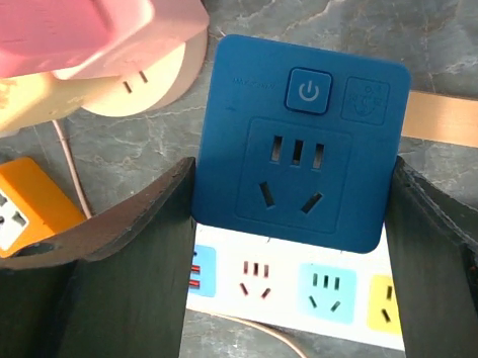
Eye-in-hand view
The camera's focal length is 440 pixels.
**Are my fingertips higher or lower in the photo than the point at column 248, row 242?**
higher

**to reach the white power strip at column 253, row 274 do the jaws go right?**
no

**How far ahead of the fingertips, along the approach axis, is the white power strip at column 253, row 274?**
0.4 inches

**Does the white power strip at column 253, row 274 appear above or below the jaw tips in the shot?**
below

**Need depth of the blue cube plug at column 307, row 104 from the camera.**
4.9 inches

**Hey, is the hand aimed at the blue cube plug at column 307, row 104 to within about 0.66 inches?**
no

